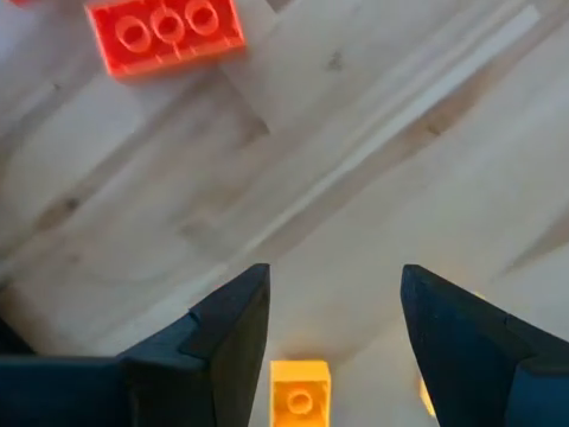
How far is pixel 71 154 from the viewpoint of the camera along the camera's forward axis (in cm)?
20.7

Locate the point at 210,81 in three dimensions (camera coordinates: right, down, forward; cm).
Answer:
(-3.8, -6.9, 20.3)

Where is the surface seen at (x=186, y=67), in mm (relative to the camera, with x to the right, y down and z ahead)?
(-48, -73, 195)

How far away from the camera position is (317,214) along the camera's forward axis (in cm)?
21.5

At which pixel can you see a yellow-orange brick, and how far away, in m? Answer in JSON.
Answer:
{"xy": [299, 392], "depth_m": 0.207}

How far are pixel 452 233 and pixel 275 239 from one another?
10.3cm

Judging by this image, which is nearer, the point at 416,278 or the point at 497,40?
the point at 416,278

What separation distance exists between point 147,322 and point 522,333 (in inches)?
7.93

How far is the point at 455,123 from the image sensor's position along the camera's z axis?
0.209 metres

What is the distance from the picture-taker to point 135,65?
0.593ft

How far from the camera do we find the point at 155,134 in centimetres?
20.6

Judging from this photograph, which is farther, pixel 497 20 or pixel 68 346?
pixel 68 346

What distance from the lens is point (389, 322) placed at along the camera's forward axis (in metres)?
0.226

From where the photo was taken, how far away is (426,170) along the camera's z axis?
0.697 feet

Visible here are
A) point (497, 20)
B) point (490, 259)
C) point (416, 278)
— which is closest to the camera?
point (416, 278)

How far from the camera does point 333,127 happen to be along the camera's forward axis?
0.208 m

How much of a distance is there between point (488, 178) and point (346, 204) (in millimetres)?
84

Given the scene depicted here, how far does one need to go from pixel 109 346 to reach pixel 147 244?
0.064m
